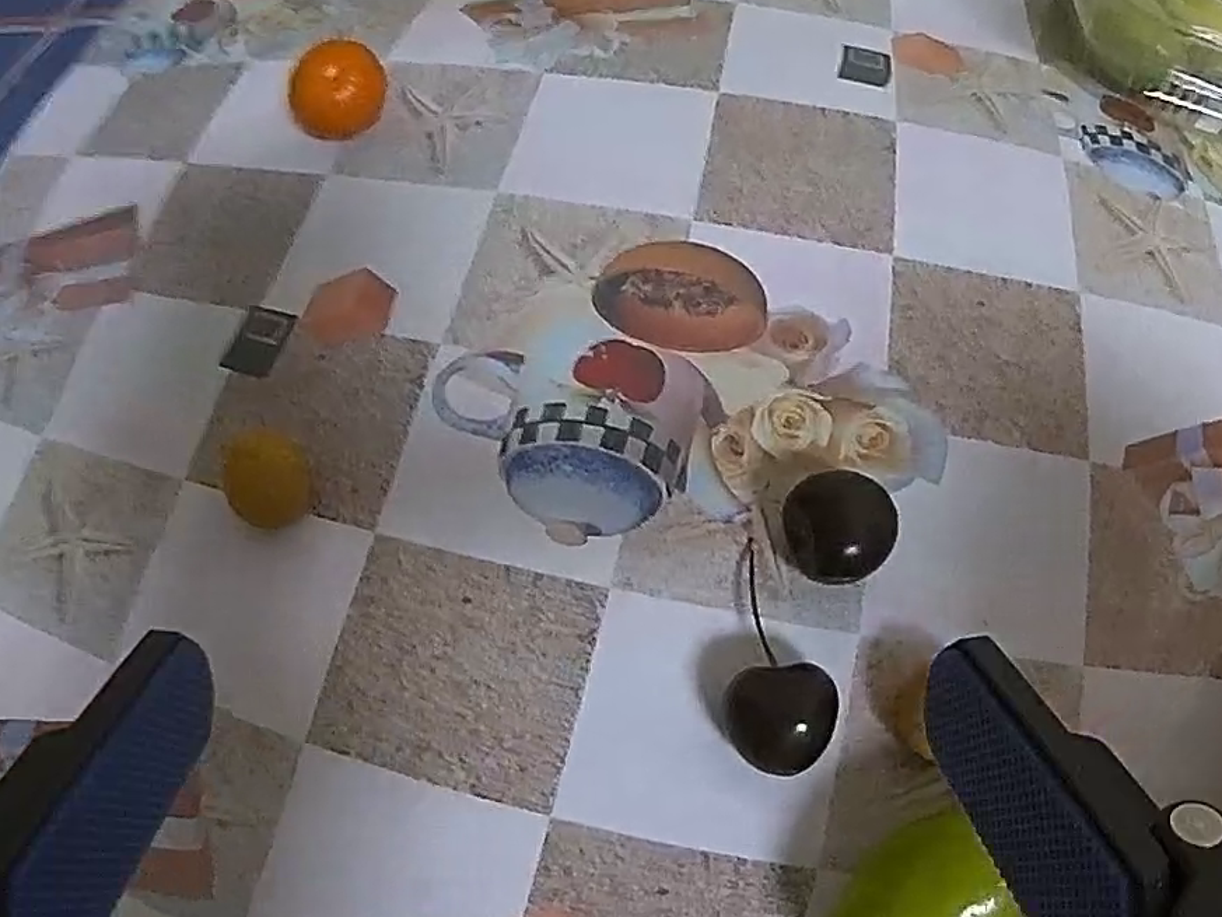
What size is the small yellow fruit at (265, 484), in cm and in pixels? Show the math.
True span ≈ 2.7 cm
Edge pixels: (265, 430), (265, 528)
Span in the image = 528 - 430 = 98 px
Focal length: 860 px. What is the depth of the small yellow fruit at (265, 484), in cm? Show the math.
Distance from the camera = focal length · true span / span in the image = 860 · 2.7 / 98 = 23.7 cm
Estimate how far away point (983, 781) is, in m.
0.089
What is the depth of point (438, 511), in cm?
23.3
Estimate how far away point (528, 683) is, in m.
0.208
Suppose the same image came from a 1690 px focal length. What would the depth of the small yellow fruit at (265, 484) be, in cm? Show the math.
Distance from the camera = focal length · true span / span in the image = 1690 · 2.7 / 98 = 46.6 cm
